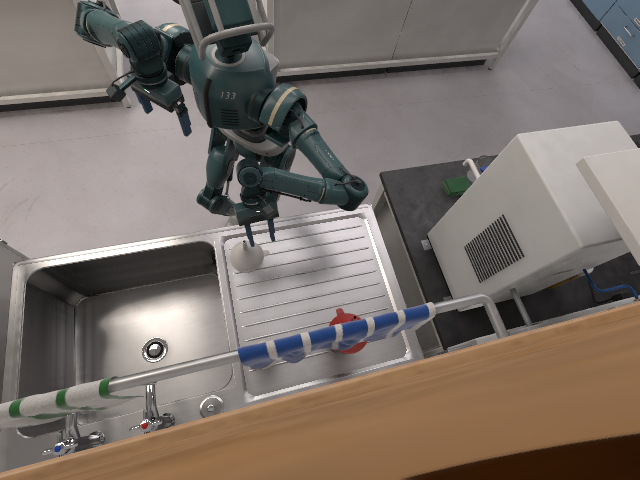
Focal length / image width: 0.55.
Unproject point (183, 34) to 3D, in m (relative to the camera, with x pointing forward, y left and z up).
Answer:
(1.115, 0.420, 0.633)

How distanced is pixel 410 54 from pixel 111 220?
2.470m

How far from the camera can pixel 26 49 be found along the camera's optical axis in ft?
6.770

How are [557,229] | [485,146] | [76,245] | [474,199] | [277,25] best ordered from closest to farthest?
1. [557,229]
2. [474,199]
3. [76,245]
4. [277,25]
5. [485,146]

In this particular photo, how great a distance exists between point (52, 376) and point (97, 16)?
1.055 meters

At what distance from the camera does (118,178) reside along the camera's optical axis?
229.6 centimetres

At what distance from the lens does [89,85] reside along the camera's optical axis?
2359mm

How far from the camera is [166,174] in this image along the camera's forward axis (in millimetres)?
2349

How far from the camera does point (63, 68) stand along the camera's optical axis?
7.269ft

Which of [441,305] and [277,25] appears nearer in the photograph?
[441,305]

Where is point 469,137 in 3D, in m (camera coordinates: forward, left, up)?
(2.801, -1.156, 0.793)

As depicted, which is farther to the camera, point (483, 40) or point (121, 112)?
point (483, 40)

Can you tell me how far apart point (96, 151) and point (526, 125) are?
319.6 cm

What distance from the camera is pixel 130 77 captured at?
2.440 ft

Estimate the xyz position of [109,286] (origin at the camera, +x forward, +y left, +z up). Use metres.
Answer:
(1.362, 0.792, -0.175)

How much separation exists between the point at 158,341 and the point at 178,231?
0.984m

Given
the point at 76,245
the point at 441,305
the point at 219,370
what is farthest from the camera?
the point at 76,245

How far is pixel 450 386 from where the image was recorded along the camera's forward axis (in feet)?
0.203

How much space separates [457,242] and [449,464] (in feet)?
3.983

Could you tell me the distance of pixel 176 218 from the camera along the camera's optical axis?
223.0cm

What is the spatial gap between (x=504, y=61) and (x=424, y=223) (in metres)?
2.719

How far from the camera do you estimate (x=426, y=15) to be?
2.564 metres

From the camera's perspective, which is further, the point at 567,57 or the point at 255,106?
the point at 567,57
